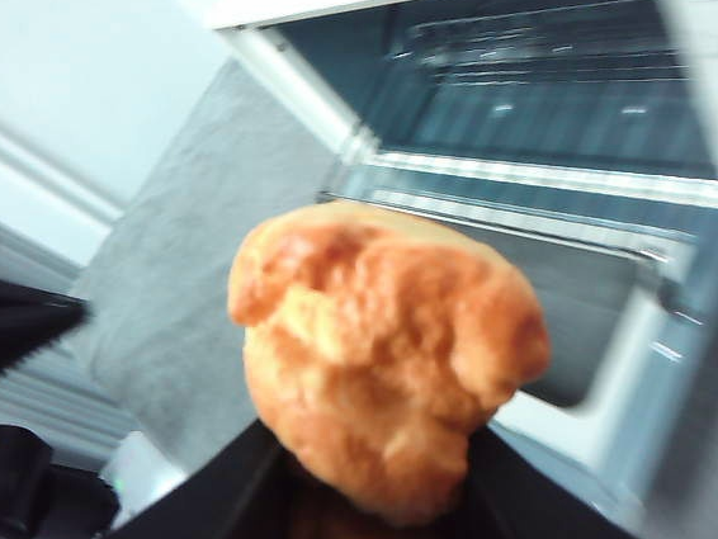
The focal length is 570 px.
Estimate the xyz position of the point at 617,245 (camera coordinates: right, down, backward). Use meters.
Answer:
(0.157, -0.015, -0.348)

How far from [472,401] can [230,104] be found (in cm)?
80.8

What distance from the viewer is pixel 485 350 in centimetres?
7.9

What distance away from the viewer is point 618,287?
13.42 inches

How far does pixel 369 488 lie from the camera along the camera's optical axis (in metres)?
0.077

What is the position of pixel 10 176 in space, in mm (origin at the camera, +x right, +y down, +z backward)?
(-843, -225, -1399)

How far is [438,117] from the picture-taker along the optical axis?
47.8 centimetres

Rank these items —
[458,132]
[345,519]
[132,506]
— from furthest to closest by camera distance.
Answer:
[132,506]
[458,132]
[345,519]

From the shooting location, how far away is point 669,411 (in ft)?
0.963

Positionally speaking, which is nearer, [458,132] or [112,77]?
[458,132]

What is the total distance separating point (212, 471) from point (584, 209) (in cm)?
31.5

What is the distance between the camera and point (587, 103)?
1.299 feet

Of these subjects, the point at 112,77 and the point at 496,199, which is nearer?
the point at 496,199

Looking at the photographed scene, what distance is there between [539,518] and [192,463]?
47.1cm

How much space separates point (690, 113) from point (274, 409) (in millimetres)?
358

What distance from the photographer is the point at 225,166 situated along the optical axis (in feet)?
2.403

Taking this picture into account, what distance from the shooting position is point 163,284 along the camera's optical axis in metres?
0.678

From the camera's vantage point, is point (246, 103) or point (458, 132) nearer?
point (458, 132)

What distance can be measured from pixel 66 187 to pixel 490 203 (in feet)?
4.470

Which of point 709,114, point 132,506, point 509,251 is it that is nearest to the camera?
point 709,114

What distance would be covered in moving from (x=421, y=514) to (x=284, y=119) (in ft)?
2.174

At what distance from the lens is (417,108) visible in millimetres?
490

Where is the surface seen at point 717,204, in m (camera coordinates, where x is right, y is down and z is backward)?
(0.174, -0.031, -0.277)
